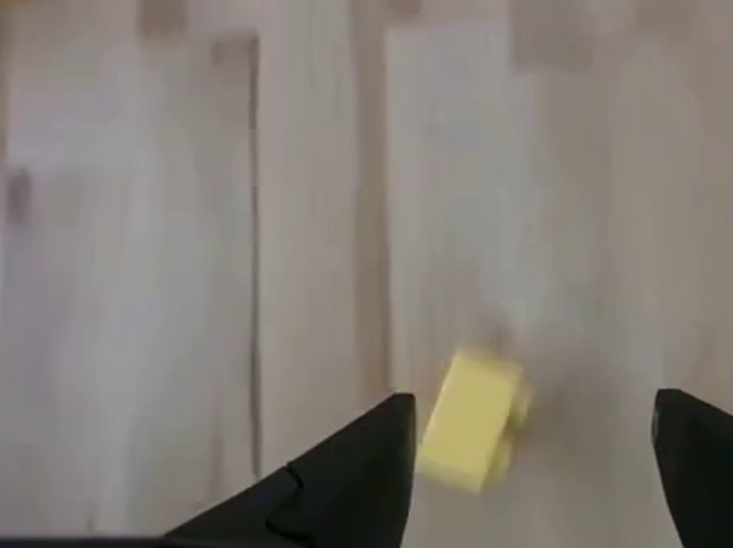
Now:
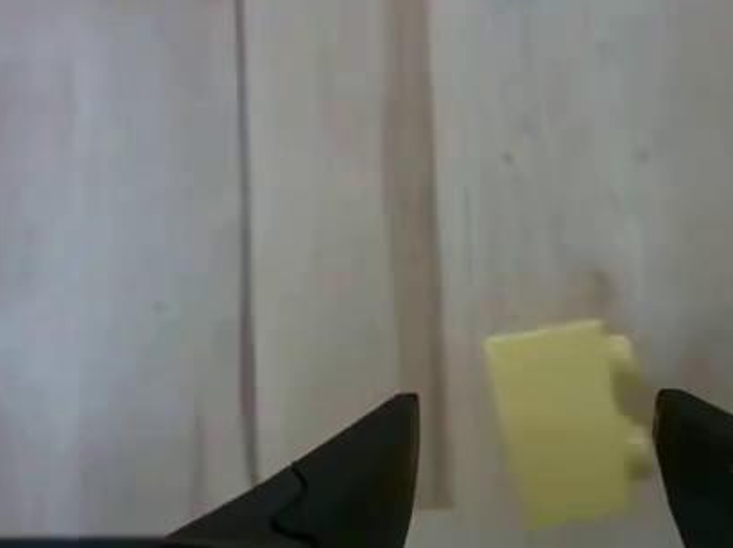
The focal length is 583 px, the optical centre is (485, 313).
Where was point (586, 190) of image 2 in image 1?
[491, 257]
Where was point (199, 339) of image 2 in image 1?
[219, 359]
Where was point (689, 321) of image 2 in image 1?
[559, 346]
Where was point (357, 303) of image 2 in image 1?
[333, 334]
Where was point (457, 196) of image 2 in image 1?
[403, 260]
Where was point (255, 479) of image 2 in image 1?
[258, 458]
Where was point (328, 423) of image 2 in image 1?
[311, 418]
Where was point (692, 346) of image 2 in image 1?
[561, 363]
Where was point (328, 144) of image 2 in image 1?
[314, 223]
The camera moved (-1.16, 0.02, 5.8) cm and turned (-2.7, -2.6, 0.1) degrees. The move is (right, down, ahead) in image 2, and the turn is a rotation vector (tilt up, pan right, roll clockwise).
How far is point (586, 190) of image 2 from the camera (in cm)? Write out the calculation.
Match in image 1: (491, 257)
Lens distortion: small
With the camera's turn undone = (491, 257) rotated by (2.7, 2.6, -0.1) degrees = (517, 229)
Shift in x = 517 - 586 = -69 px
Pixels from centre = 517 - 485 = 32 px
Depth = (focal length * move right - pixels from centre * move ahead) / shift = (583 * (-1.16) - 32 * 5.8) / (-69) = (-676.28 - 185.6) / (-69) = -861.88 / (-69) = 12.5 cm
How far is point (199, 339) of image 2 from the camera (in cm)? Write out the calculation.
Match in image 1: (219, 359)
Lens distortion: small
With the camera's turn undone = (219, 359) rotated by (2.7, 2.6, -0.1) degrees = (251, 331)
Shift in x = 251 - 199 = 52 px
Pixels from centre = 251 - 485 = -234 px
Depth = (focal length * move right - pixels from centre * move ahead) / shift = (583 * (-1.16) - (-234) * 5.8) / 52 = (-676.28 - (-1357.2)) / 52 = 680.92 / 52 = 13.1 cm
